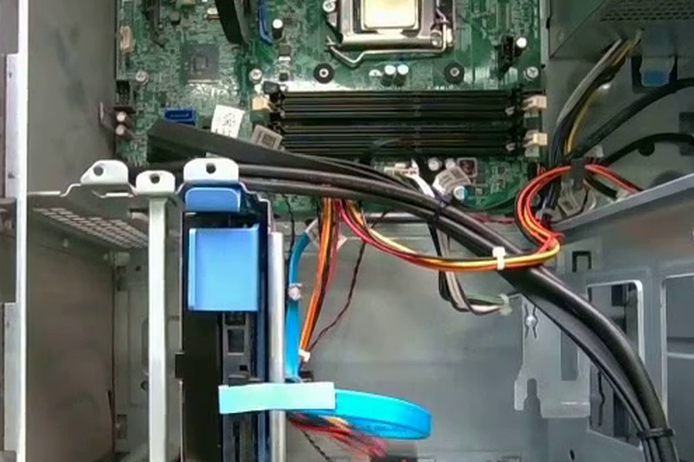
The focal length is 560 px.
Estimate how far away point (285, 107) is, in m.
0.308
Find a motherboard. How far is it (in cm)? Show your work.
Pixel: (391, 67)
Endpoints: (118, 88), (539, 88)
Size in pixels = 539 - 118 = 421 px
Physical size ≈ 23.8 cm
Depth = focal length * physical size / size in pixels = 560 * 23.8 / 421 = 31.7 cm
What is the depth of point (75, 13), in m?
0.263
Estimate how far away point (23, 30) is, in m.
0.167
